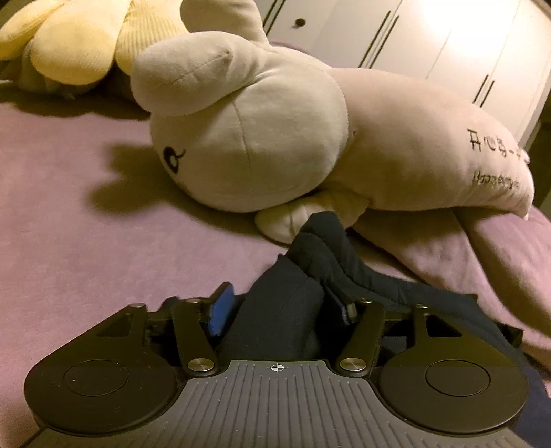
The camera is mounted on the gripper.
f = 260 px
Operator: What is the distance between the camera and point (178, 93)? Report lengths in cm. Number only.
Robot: 13.1
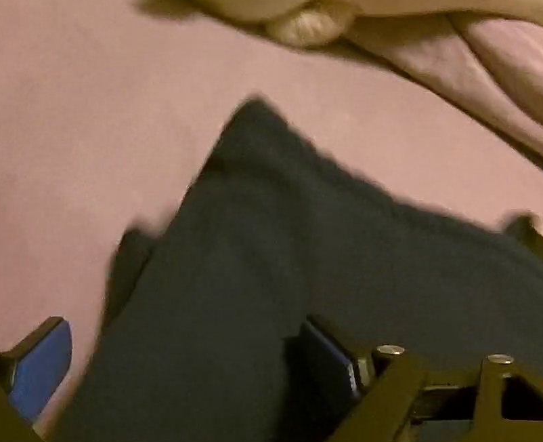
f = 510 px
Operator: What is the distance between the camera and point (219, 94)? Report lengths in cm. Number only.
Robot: 39.3
